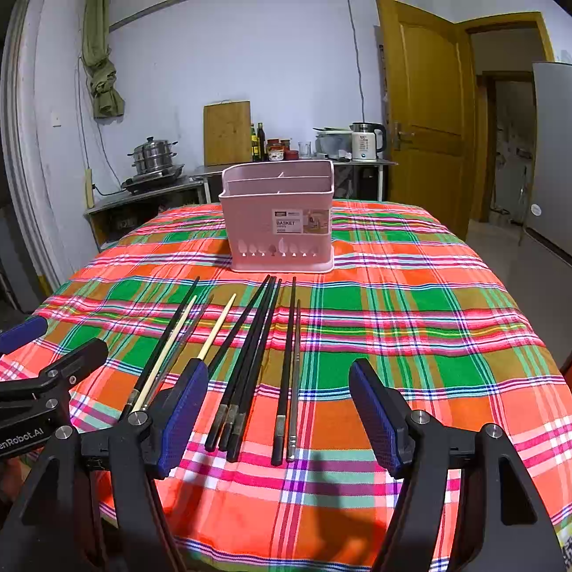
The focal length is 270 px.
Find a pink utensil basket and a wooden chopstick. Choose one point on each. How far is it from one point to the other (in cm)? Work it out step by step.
Pink utensil basket: pixel (276, 207), depth ~ 32.4 cm
Wooden chopstick: pixel (240, 426), depth ~ 18.1 cm
Gap across the image ~ 20.6 cm
Depth gap = 32.4 - 18.1 = 14.3 cm
Distance = sqrt(gap across the image**2 + depth gap**2) = sqrt(20.6**2 + 14.3**2) = 25.1 cm
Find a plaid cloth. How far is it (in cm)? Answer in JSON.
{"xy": [408, 298], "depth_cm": 29.2}
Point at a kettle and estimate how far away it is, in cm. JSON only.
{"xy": [364, 149], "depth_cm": 131.8}
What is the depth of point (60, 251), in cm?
108.6
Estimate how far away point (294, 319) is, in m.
0.28
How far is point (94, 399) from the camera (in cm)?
20.2
